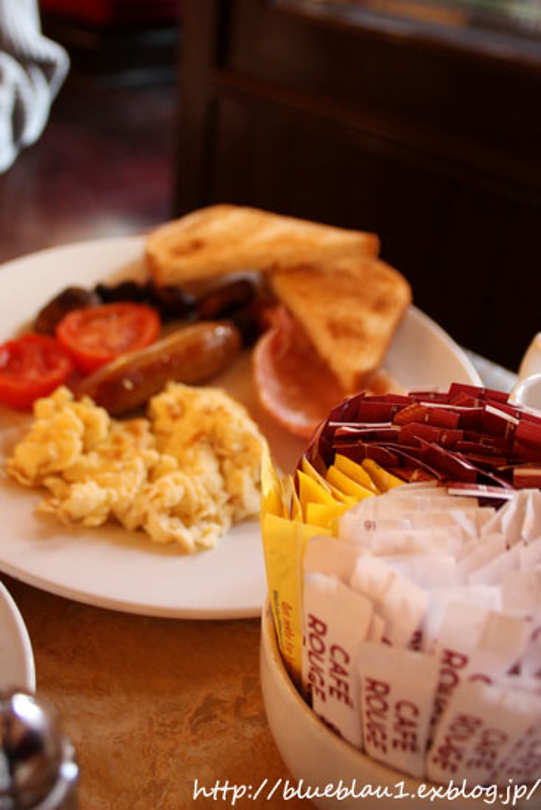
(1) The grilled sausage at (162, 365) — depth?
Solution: It's 65.7cm away.
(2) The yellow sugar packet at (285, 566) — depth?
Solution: It's 40.0cm away.
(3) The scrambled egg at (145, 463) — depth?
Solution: It's 55.4cm away.
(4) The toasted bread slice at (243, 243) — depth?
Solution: It's 80.2cm away.
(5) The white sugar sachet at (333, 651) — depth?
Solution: It's 39.0cm away.
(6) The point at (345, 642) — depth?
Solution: It's 38.6cm away.
